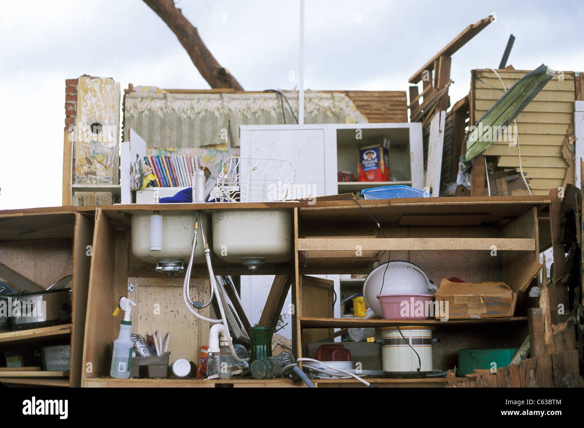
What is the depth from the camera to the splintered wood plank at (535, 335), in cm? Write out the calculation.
Edge pixels: (535, 307), (537, 356)
True size across the view: about 24.4 cm
Apparent size = sqrt((537 - 535)^2 + (356 - 307)^2) = 49 px
Focal length: about 590 px
Depth = focal length * true size / apparent size = 590 * 24.4 / 49 = 293.8 cm
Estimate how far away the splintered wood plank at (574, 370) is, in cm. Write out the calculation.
Edge pixels: (571, 350), (577, 387)
True size across the view: about 17.8 cm
Apparent size = sqrt((577 - 571)^2 + (387 - 350)^2) = 37 px
Depth = focal length * true size / apparent size = 590 * 17.8 / 37 = 283.8 cm
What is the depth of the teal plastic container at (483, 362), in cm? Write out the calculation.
Edge pixels: (457, 361), (511, 361)
True size across the view: about 29.9 cm
Apparent size = 511 - 457 = 54 px
Depth = focal length * true size / apparent size = 590 * 29.9 / 54 = 326.7 cm
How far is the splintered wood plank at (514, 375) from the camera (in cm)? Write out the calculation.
Edge pixels: (514, 364), (515, 387)
True size across the view: about 10.7 cm
Apparent size = sqrt((515 - 514)^2 + (387 - 364)^2) = 23 px
Depth = focal length * true size / apparent size = 590 * 10.7 / 23 = 274.5 cm
